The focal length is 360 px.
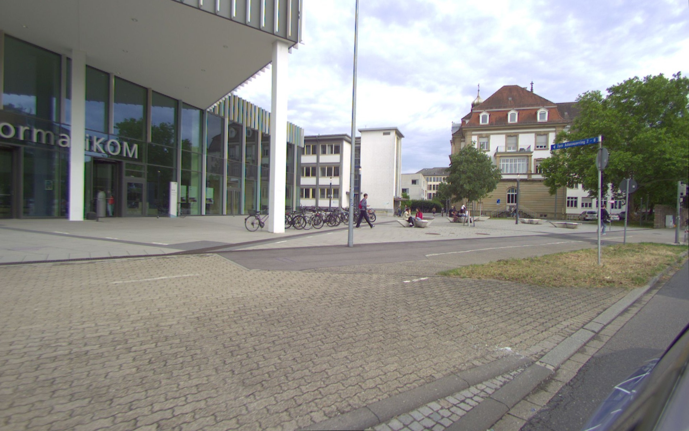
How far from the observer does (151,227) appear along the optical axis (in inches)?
598

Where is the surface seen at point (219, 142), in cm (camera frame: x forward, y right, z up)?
(2941, -990, 547)

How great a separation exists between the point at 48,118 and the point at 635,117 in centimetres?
4923

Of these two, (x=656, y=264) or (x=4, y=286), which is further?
(x=656, y=264)

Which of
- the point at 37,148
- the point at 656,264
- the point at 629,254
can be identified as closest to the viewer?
the point at 656,264

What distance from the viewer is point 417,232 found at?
17.6m

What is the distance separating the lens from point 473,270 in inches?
308

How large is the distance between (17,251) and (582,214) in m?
63.5

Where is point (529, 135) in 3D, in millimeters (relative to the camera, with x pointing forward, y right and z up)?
(58210, 31023, 11995)

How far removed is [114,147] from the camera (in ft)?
67.3

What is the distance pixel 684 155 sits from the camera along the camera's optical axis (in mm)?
32889

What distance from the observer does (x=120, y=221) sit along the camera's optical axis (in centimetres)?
1784

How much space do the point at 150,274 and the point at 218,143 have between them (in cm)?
2426

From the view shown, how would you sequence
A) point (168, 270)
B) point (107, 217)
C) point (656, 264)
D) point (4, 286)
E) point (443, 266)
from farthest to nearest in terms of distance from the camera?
point (107, 217) → point (656, 264) → point (443, 266) → point (168, 270) → point (4, 286)

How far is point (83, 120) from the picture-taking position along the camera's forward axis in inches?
678

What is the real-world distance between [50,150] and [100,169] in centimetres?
2073

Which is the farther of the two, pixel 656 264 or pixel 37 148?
pixel 37 148

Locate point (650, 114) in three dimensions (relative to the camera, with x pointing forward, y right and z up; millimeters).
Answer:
(37633, 32824, 9804)

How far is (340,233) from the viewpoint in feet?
50.2

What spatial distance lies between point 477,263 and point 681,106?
44.3m

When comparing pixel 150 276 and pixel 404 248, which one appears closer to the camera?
pixel 150 276

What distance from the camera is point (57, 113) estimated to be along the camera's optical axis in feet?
58.1

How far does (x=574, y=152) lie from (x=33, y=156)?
49.3 metres
